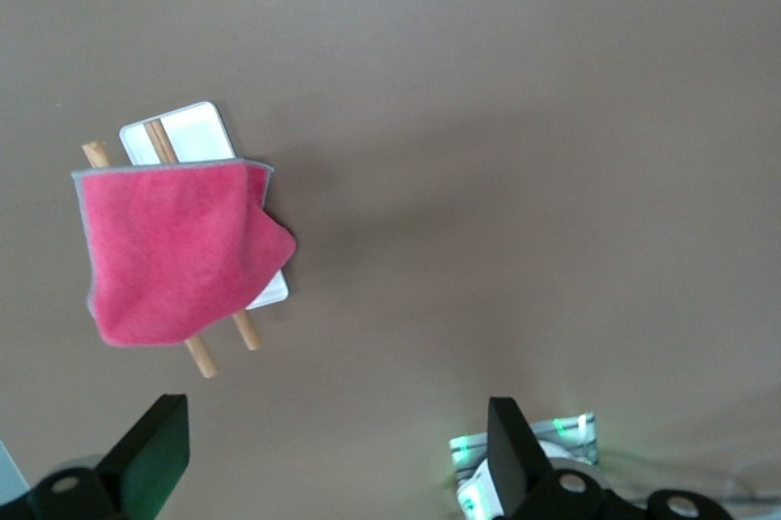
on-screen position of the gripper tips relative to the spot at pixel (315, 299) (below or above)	below
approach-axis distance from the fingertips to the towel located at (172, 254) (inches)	11.0
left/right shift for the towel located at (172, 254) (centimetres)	16.6 to the left
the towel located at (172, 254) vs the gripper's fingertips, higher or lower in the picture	higher
